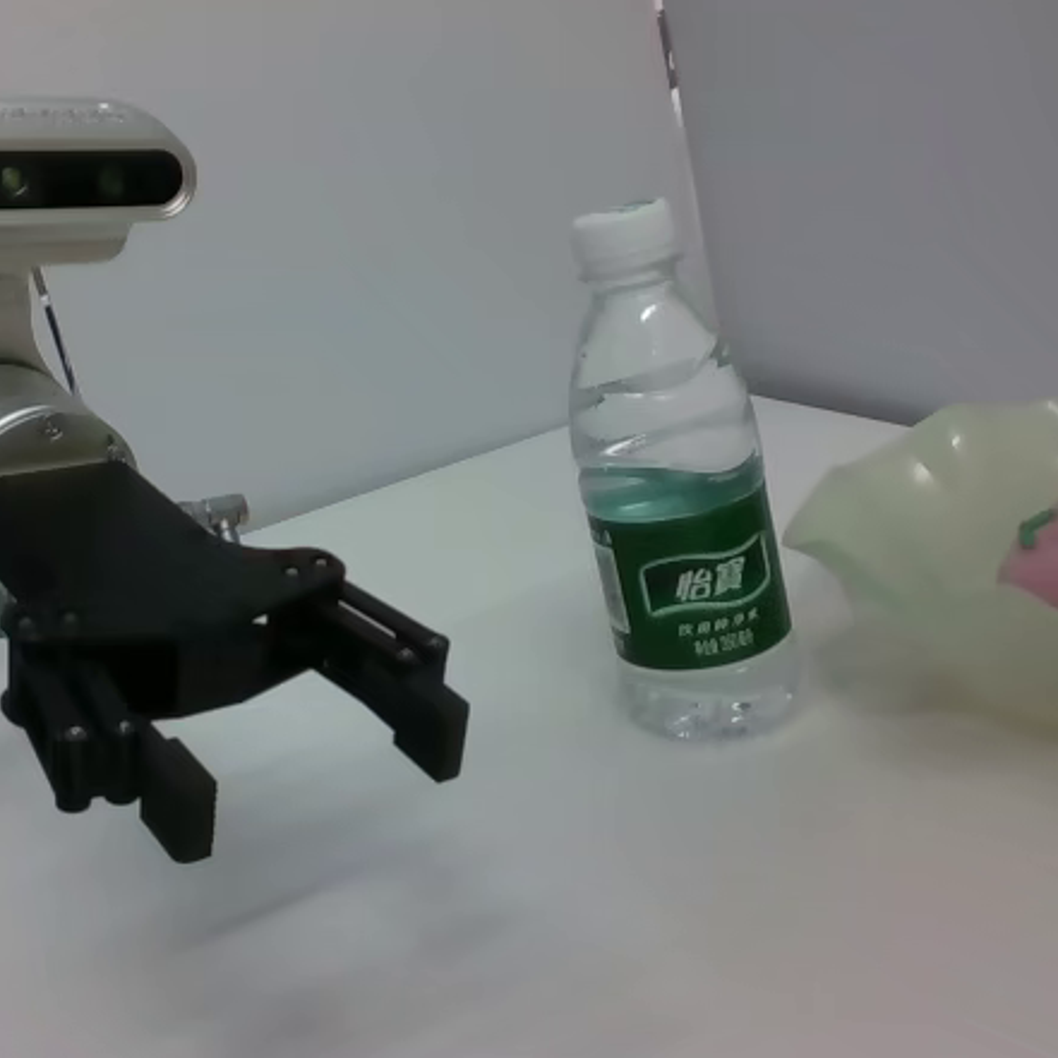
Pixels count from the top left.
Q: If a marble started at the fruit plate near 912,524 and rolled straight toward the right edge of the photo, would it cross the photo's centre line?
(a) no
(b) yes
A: a
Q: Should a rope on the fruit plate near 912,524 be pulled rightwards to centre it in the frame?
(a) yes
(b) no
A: b
